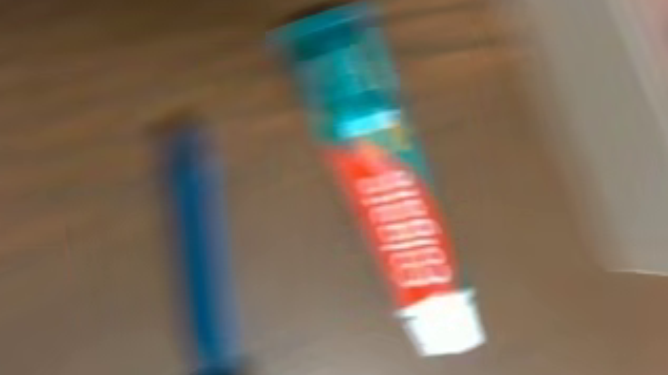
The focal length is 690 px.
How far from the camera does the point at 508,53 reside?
0.959 feet

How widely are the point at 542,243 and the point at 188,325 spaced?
5.80 inches

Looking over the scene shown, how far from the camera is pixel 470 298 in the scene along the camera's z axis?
28.5 centimetres

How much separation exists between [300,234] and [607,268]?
13.8 cm

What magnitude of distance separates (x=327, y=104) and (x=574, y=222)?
0.121 meters

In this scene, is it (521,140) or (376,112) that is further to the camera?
(521,140)

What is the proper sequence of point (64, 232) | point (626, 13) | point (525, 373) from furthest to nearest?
point (525, 373) > point (64, 232) > point (626, 13)

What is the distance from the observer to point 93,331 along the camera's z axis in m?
0.265

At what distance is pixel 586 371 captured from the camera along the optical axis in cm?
29.1

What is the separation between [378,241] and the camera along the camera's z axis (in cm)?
28.0

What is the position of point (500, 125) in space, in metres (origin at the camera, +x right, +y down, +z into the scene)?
(0.072, -0.027, 0.291)

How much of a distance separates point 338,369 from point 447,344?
4.4 cm

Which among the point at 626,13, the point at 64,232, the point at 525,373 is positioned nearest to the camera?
the point at 626,13

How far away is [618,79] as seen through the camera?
0.798 feet

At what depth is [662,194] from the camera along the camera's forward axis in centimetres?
24.6

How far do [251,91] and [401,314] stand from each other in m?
0.107

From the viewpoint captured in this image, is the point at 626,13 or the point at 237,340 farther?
the point at 237,340

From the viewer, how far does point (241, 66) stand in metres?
0.276

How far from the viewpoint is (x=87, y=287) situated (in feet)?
0.871

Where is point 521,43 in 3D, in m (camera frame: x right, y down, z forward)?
(0.083, -0.064, 0.293)

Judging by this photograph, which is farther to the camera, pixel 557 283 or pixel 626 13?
pixel 557 283

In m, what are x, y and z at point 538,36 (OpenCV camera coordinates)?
(0.091, -0.067, 0.293)

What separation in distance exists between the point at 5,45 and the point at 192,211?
86mm
